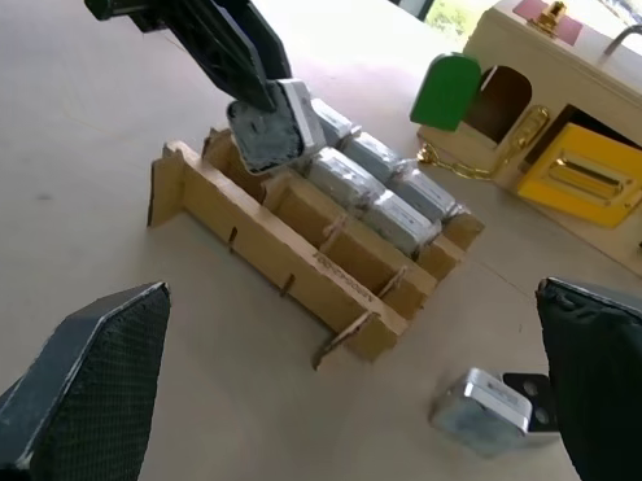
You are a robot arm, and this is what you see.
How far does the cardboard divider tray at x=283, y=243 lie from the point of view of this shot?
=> 30.7 cm
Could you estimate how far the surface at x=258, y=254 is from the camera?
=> 31.9 cm
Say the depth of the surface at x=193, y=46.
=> 24.6 cm
